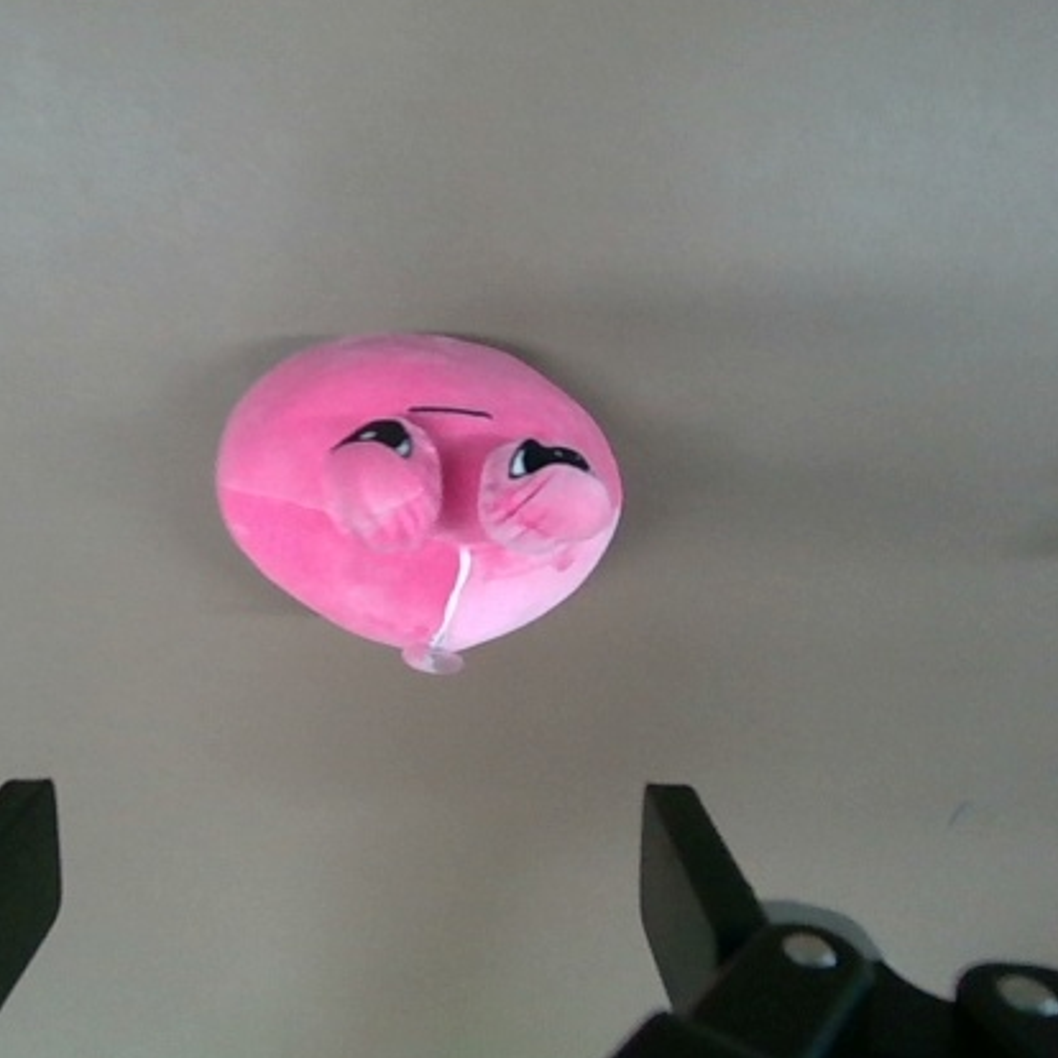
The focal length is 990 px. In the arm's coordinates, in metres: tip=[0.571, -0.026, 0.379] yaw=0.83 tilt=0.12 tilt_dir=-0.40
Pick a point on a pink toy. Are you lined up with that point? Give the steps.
Pink toy: at (412, 481)
Spot straight below the gripper: (360, 534)
Offset right in the picture ≈ 0.019 m
Offset up in the picture ≈ 0.018 m
Picture right, in the arm's axes = (cos(yaw), sin(yaw)) = (cos(0.83), sin(0.83)) = (0.675, 0.738)
Picture up, in the arm's axes = (-sin(yaw), cos(yaw)) = (-0.738, 0.675)
Move = offset right · picture right + offset up · picture up = 0.019 · (0.675, 0.738) + 0.018 · (-0.738, 0.675) = (0.000, 0.026) m
Goal = tip + move = (0.571, -0.026) + (0.000, 0.026) = (0.571, 0.000) m
Length of the move = √(0.000² + 0.026²) = 0.026 m
Lined up (within 0.02 m)? 0.026 ≥ 0.02, so no
